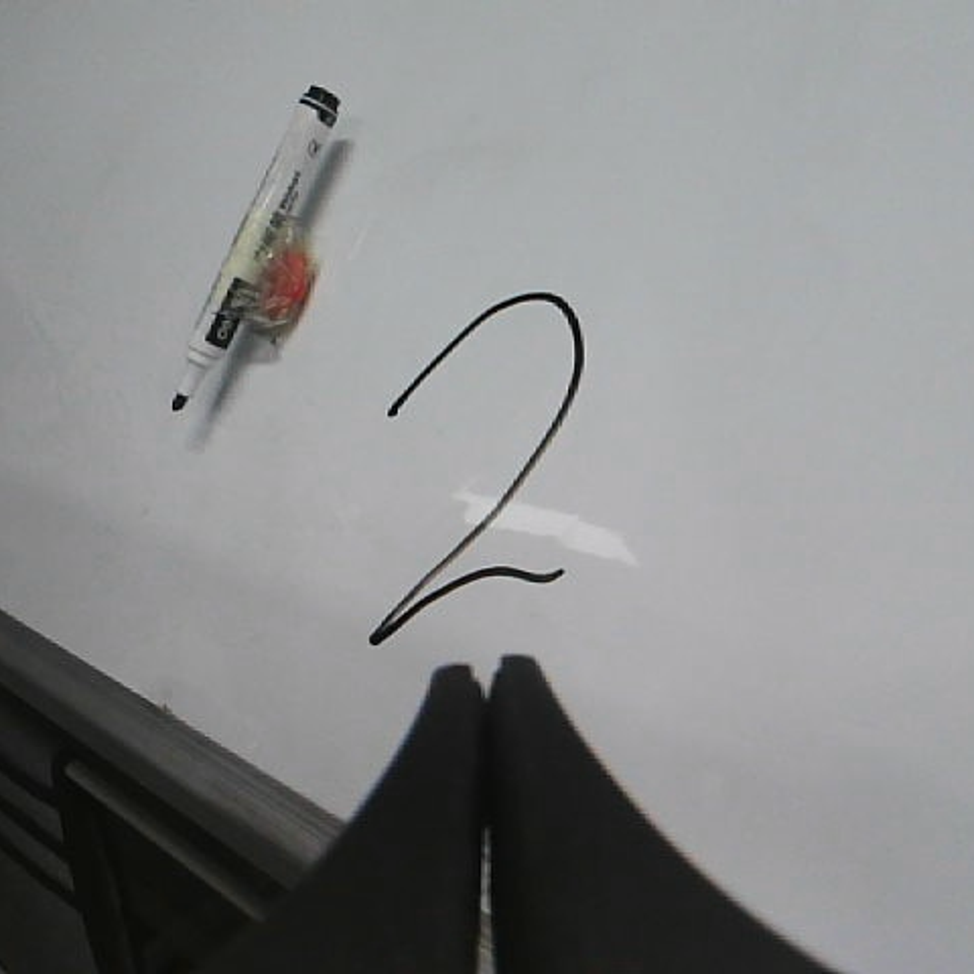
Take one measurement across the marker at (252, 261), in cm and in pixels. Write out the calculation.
Actual size ≈ 12.3 cm
Endpoints: (200, 382), (326, 91)
Apparent size = √((326 - 200)² + (382 - 91)²) = 317 px
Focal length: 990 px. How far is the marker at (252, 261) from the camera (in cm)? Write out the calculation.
Depth = focal length · actual size / apparent size = 990 · 12.3 / 317 = 38.4 cm
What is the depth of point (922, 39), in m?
0.282
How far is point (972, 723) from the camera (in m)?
0.234
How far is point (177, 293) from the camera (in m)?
0.450
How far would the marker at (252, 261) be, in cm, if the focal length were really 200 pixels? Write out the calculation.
Depth = focal length · actual size / apparent size = 200 · 12.3 / 317 = 7.8 cm
